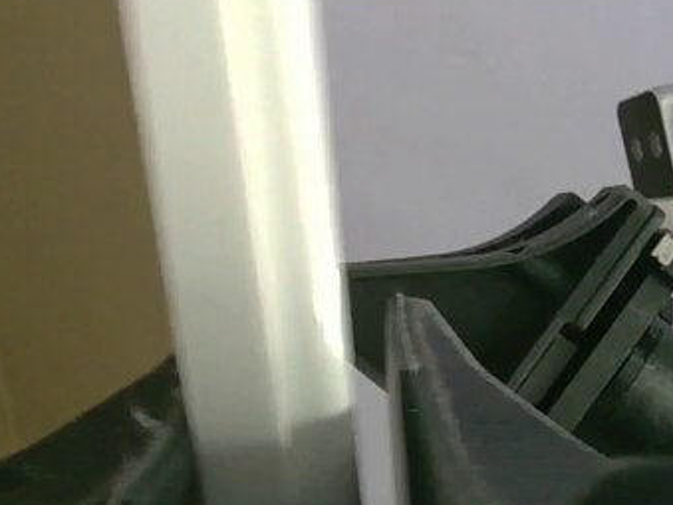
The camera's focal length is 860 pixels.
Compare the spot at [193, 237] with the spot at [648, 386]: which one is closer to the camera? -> Of the spot at [193, 237] and the spot at [648, 386], the lower depth value goes to the spot at [193, 237].
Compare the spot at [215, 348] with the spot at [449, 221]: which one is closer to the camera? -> Of the spot at [215, 348] and the spot at [449, 221], the lower depth value goes to the spot at [215, 348].
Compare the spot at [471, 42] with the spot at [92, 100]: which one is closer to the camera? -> Of the spot at [471, 42] and the spot at [92, 100], the lower depth value goes to the spot at [92, 100].
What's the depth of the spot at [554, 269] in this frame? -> From the viewpoint of this photo, the spot at [554, 269] is 27.6 cm away.
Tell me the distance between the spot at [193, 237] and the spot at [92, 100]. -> The Euclidean distance from the spot at [193, 237] to the spot at [92, 100] measures 28.0 cm.
